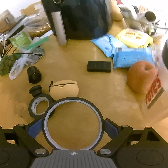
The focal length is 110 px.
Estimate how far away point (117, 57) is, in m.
0.28
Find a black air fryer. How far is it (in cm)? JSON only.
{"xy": [82, 14], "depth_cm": 29.8}
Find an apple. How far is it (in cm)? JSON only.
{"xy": [141, 76], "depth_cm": 20.2}
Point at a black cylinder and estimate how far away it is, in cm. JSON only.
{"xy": [34, 74], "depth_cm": 31.0}
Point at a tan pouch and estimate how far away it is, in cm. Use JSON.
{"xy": [64, 90], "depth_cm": 24.9}
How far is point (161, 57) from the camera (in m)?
0.11
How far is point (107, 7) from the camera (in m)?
0.31
